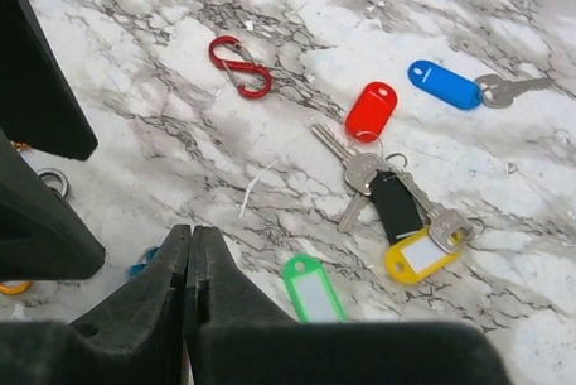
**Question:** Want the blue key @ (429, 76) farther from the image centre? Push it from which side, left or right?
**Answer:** left

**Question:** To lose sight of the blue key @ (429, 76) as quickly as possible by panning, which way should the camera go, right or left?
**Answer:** left

